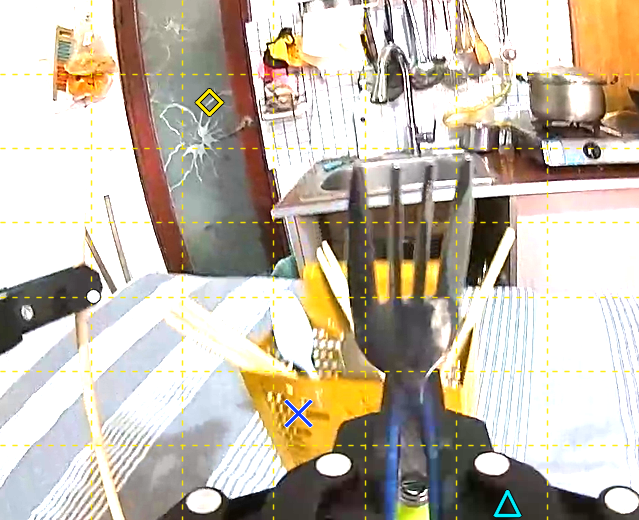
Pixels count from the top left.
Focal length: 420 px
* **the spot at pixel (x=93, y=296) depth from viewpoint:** 17 cm
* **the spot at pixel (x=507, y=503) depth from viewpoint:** 6 cm
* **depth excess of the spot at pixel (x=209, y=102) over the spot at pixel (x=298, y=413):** 133 cm
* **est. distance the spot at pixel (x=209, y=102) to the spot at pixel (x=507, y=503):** 176 cm
